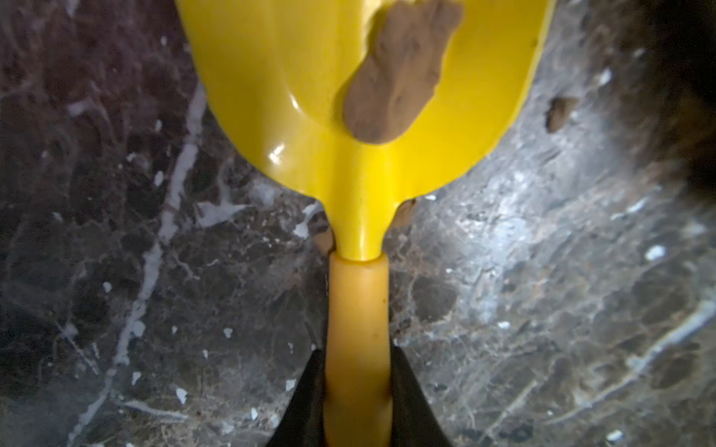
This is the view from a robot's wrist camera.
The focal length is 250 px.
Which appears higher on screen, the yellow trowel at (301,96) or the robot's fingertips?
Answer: The yellow trowel at (301,96)
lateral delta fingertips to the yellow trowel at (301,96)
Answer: 13 mm to the left
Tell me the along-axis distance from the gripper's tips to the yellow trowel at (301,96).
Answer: Around 9 mm
